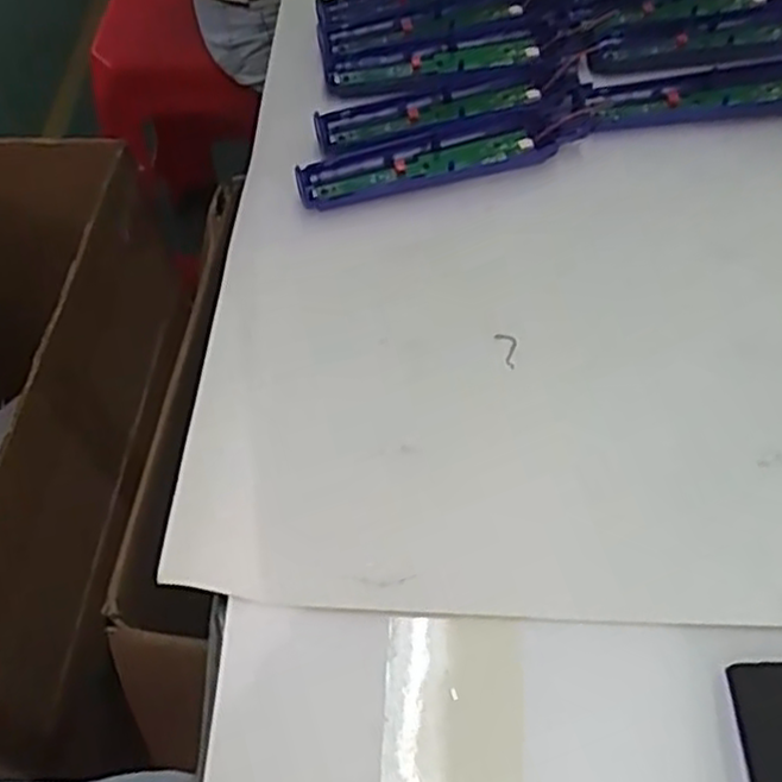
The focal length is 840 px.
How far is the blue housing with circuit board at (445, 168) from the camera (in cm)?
50.7
